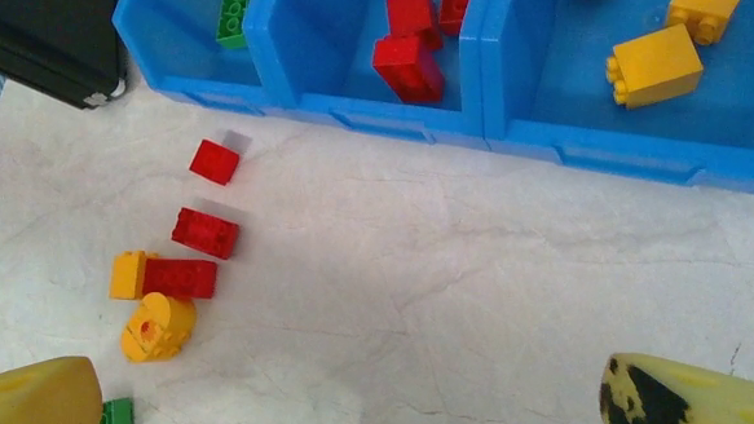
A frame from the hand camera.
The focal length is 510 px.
Which direction, right or left, would a robot push the yellow brick @ [652, 69] to get it to the orange lego @ [158, 330]?
left
Say whether the orange lego @ [158, 330] appears up or down from the yellow brick @ [652, 69] in the image.
down
Does 0.1 m of forward motion overshoot the yellow brick @ [652, 69], in terms of where the gripper's fingertips end up? Write 1 for yes and 0 for no.
0
Determine whether a 0.5 m forward translation of the gripper moves the fingertips beyond the point level with the orange lego @ [158, 330]. Write 1 for yes and 0 for no.
1
